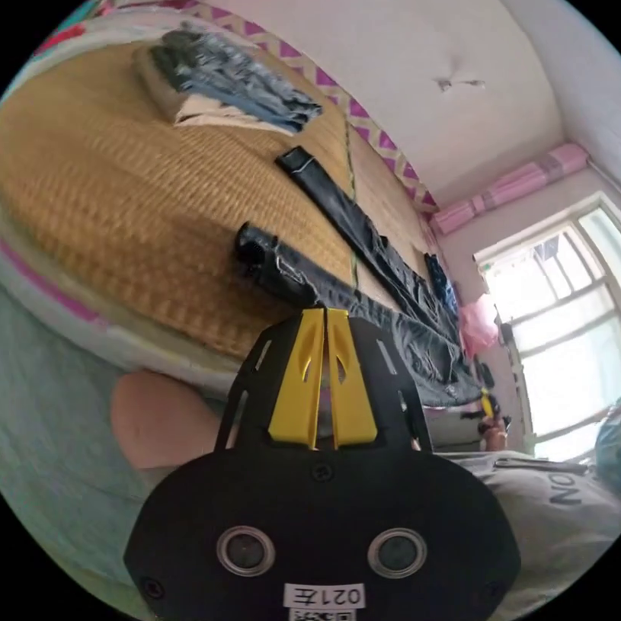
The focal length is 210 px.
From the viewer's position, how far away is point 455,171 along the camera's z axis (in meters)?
2.47

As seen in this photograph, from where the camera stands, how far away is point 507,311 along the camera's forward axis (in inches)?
82.48

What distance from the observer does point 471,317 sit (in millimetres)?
1796

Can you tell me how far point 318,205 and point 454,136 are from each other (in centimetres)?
326.7

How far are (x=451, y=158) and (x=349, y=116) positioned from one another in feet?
5.55

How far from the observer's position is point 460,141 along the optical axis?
79.78 inches

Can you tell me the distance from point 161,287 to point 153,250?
6.2 centimetres

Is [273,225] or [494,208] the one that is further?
[494,208]

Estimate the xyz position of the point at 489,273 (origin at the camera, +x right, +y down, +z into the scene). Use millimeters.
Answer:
(2602, -529, 2412)

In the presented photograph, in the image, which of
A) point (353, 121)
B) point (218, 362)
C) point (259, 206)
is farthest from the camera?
point (353, 121)

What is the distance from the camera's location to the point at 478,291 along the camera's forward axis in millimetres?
2355

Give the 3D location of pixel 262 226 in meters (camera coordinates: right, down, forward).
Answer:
(-0.106, -0.180, 0.439)

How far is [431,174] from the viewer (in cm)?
264.0

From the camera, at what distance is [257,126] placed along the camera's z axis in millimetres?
559

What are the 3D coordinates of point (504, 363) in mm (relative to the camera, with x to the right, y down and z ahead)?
(2231, 629, 1791)

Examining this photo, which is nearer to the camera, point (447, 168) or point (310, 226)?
point (310, 226)

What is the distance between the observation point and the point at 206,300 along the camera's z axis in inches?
12.04

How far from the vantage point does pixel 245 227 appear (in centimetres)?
36.1

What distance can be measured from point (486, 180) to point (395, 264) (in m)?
3.45

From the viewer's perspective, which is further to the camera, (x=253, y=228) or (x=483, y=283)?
(x=483, y=283)

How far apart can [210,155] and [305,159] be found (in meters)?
0.37

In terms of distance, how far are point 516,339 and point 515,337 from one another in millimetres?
23

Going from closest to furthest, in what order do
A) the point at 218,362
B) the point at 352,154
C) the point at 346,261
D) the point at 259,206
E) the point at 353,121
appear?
the point at 218,362 < the point at 259,206 < the point at 346,261 < the point at 352,154 < the point at 353,121
